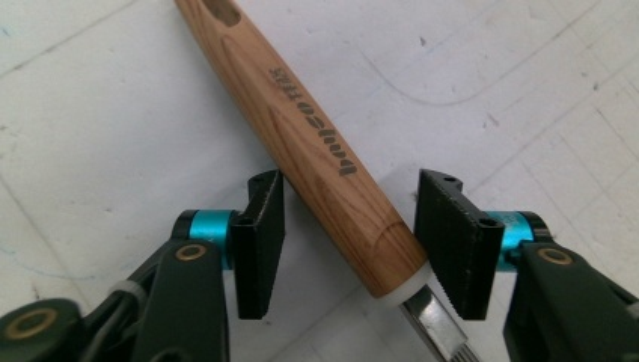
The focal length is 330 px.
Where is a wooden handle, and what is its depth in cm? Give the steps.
Location: (327, 175)
Edge pixels: (276, 160), (329, 121)
Apparent span = √((329 − 276)² + (160 − 121)²) = 66 px
Real span ≈ 1.7 cm
Depth = focal length × real span / apparent span = 330 × 1.7 / 66 = 8.5 cm
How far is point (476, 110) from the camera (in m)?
0.119
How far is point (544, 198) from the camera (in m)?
0.115
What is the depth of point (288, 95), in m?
0.083
